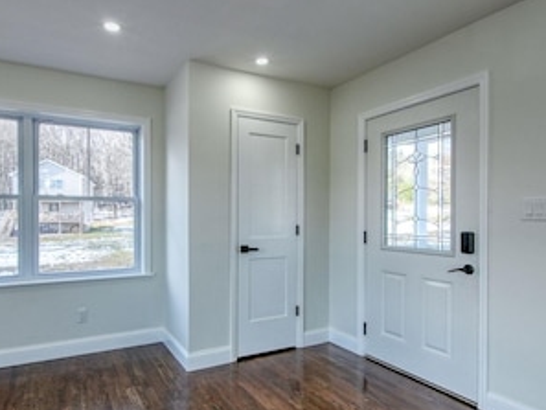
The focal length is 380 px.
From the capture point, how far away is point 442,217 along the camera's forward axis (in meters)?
2.90

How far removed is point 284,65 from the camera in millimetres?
3275

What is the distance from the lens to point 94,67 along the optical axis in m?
3.11

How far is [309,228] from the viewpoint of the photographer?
3.67 meters

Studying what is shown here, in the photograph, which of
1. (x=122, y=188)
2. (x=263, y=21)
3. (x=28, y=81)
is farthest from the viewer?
(x=122, y=188)

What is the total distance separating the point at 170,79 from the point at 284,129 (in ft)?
3.80

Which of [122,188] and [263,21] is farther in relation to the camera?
[122,188]

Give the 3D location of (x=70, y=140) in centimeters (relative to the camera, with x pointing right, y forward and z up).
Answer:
(-191, 332, 59)

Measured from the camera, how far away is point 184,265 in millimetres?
3078

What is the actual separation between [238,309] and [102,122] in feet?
7.04

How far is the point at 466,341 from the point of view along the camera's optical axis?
2.70 metres

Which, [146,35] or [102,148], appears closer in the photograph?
[146,35]

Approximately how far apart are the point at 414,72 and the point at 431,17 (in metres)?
0.51

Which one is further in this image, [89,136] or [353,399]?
[89,136]

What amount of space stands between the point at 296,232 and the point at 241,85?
1.42 meters

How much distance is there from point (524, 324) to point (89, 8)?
3.25 meters

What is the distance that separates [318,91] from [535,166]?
6.50 feet

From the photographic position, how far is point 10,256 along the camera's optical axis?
3.01m

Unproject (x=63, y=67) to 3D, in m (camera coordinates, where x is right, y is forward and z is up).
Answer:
(-1.83, 3.08, 1.17)

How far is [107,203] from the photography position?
3.47 m

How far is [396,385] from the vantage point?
289 cm

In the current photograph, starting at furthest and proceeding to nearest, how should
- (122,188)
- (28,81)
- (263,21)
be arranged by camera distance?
(122,188) > (28,81) > (263,21)

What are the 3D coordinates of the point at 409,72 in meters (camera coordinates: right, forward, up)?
(1.00, 3.14, 1.01)
